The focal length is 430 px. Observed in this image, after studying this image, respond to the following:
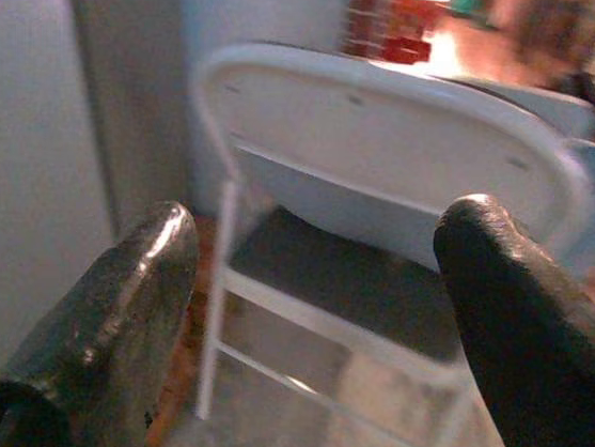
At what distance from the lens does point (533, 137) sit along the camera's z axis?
1.122ft

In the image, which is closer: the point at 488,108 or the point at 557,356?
the point at 557,356

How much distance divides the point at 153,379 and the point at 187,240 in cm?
3.0

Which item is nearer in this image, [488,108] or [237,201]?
[488,108]

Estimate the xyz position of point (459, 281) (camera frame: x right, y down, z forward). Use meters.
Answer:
(0.034, 0.012, 0.093)

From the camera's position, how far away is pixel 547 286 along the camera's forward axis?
0.069 meters

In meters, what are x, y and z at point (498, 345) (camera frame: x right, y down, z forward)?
(0.035, 0.021, 0.077)

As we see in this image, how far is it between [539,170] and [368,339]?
1.034 feet

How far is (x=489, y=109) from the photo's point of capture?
0.333m

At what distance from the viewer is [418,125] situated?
379 millimetres

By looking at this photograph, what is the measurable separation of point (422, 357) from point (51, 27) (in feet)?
1.993

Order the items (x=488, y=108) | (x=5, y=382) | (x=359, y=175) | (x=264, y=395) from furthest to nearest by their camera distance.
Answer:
1. (x=264, y=395)
2. (x=359, y=175)
3. (x=488, y=108)
4. (x=5, y=382)

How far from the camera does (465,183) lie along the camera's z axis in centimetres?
41.5

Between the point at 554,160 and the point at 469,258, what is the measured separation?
1.056 feet

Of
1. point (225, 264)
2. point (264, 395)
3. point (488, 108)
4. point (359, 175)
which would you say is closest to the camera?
point (488, 108)

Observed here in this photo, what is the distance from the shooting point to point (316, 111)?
421 millimetres

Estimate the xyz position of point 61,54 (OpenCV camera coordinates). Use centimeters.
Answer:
(-28.6, -20.5, 50.3)

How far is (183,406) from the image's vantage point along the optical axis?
87.9 centimetres

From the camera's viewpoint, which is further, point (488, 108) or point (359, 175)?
point (359, 175)

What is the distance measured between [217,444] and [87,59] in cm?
71.9

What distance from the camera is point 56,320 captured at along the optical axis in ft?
0.199

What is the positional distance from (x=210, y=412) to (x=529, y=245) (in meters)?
0.920

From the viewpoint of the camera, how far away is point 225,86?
0.446 meters
